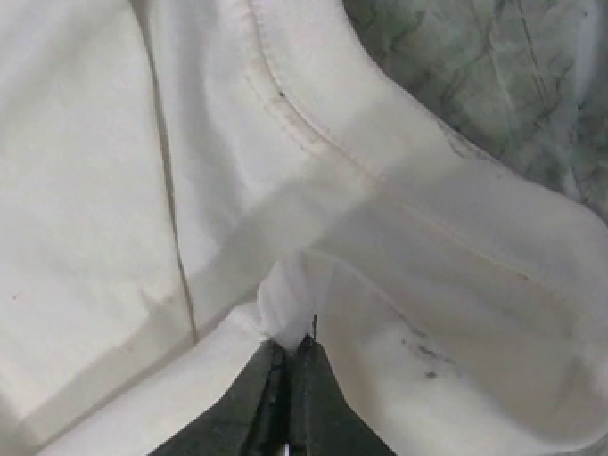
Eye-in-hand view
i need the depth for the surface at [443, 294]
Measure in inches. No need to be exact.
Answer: 7 inches.
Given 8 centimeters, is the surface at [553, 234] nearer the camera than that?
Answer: no
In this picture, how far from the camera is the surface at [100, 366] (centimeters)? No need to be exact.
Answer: Somewhere near 23 centimeters.
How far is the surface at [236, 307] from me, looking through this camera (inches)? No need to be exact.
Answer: The surface at [236, 307] sits about 8 inches away.
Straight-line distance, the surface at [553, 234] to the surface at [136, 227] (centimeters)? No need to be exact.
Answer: Straight line: 11 centimeters.
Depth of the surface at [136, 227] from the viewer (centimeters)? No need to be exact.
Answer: Its depth is about 20 centimeters.
